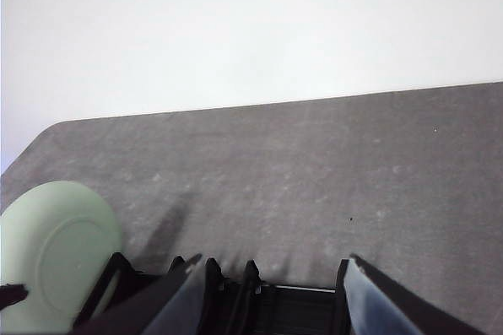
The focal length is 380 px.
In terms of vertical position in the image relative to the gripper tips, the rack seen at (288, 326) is further down.
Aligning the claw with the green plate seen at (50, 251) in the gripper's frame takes 0.227 m to the left and 0.124 m down.
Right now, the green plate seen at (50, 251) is 0.341 m from the gripper tips.
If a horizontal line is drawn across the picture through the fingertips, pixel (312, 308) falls below it.
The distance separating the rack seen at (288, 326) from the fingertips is 0.333 m.
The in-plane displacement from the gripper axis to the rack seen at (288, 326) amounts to 0.014 m to the right and 0.233 m down.
